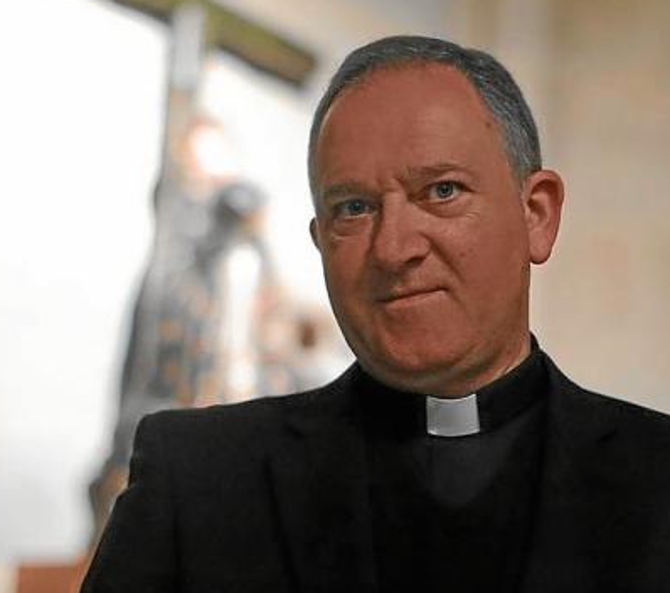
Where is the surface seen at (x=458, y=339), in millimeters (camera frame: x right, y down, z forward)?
(151, 52, 2220)

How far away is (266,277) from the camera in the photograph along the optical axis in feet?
15.0

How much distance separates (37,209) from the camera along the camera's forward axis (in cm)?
425

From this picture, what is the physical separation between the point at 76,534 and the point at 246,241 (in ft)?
2.76

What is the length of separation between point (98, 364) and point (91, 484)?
30 centimetres

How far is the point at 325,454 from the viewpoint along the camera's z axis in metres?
2.28

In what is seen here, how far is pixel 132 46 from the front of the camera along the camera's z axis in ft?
15.0

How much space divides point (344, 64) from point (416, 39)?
98 mm

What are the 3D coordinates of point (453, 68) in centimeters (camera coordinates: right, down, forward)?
(15, -29, 230)

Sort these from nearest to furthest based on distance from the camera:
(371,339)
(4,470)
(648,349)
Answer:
(371,339) → (4,470) → (648,349)

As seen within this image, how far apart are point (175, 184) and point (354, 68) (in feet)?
7.23

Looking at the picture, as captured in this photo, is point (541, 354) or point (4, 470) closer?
point (541, 354)

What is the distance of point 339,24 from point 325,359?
1.02m

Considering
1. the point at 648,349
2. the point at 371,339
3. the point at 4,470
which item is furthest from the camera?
the point at 648,349

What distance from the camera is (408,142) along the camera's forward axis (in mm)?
2218

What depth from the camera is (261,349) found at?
455cm

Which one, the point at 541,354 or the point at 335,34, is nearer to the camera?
the point at 541,354

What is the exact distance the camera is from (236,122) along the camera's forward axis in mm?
4784

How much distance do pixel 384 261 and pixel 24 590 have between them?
209cm

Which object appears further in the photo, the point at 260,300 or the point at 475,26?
the point at 475,26

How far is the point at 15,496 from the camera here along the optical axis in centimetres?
408

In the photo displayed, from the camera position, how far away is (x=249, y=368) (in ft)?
14.7

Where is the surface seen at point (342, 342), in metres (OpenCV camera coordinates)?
(0.02, 0.12, 4.90)
